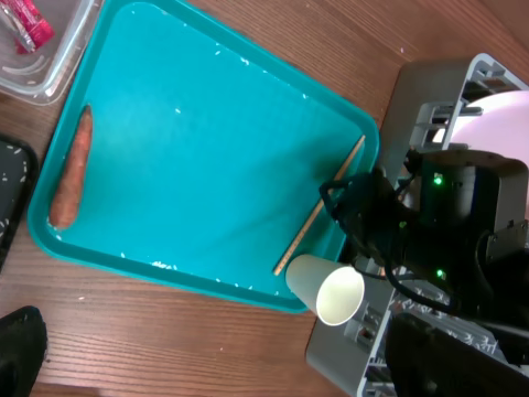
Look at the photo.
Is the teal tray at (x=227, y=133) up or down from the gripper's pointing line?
down
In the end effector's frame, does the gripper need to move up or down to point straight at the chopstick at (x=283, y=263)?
down
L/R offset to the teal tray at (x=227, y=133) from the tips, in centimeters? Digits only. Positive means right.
1.2
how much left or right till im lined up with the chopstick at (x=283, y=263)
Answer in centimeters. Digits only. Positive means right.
9.3
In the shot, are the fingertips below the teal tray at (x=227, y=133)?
yes
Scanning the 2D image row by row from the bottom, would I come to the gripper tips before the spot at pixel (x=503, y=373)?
no
